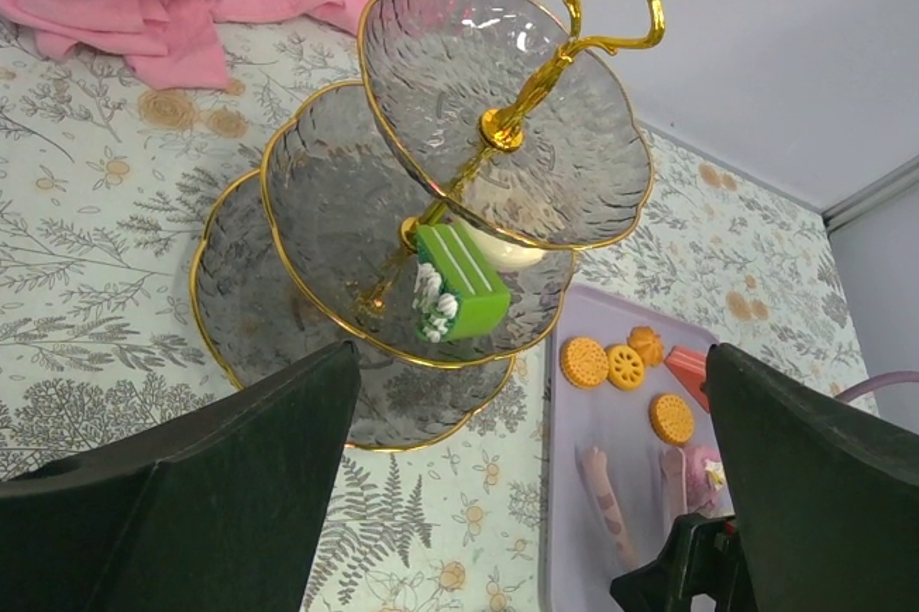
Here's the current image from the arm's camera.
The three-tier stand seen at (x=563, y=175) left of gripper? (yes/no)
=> No
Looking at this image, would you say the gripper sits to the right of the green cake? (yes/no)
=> Yes
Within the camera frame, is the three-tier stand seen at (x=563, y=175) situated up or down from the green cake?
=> up
